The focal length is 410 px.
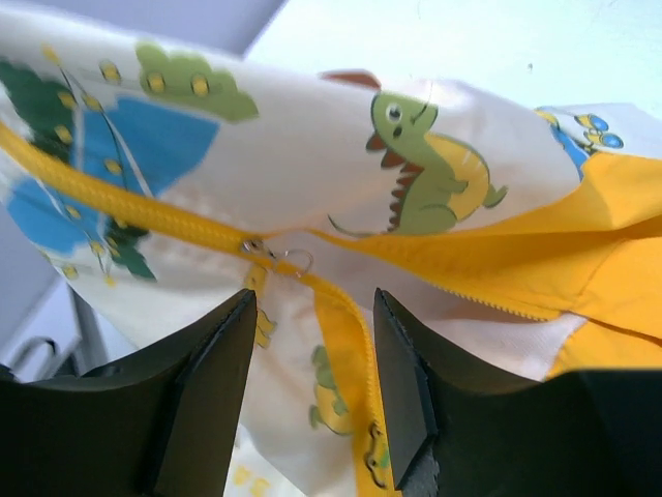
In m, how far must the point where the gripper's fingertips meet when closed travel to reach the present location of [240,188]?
0.072

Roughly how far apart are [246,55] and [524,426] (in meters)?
0.773

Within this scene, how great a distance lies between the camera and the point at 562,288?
0.741ft

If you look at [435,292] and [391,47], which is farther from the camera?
[391,47]

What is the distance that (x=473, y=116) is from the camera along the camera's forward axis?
166 millimetres

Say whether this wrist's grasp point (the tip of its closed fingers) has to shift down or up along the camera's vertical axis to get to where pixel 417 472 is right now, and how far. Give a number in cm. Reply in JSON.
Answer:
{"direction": "down", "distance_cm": 2.5}

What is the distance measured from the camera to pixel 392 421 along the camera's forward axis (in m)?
0.106

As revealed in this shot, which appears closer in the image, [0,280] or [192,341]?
[192,341]

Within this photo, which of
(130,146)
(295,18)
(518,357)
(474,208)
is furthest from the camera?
(295,18)

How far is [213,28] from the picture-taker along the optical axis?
695 mm

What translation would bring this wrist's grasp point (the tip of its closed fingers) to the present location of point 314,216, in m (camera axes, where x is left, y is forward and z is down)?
(0.002, 0.058, -0.036)

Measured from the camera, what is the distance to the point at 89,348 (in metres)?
0.565

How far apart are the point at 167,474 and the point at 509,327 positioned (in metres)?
0.214

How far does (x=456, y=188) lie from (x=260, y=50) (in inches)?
24.20

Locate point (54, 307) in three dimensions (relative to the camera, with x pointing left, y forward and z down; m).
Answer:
(0.475, 0.687, 0.090)

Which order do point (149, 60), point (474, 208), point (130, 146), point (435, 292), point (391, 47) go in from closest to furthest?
point (149, 60)
point (130, 146)
point (474, 208)
point (435, 292)
point (391, 47)

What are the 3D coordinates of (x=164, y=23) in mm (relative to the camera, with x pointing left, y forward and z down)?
(270, 651, -376)

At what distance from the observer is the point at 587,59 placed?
0.326 m

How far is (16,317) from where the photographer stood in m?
0.727

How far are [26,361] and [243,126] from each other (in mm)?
699

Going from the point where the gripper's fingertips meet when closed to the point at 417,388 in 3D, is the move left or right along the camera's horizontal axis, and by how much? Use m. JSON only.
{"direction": "right", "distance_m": 0.023}

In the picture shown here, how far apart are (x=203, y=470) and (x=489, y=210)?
16.6cm

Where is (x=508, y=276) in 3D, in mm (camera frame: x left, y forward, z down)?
(-107, 244, 13)

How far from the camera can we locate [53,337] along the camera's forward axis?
64.0 cm

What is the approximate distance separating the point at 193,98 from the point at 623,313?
226 millimetres

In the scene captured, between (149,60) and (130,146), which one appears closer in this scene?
(149,60)

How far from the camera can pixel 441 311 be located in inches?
10.77
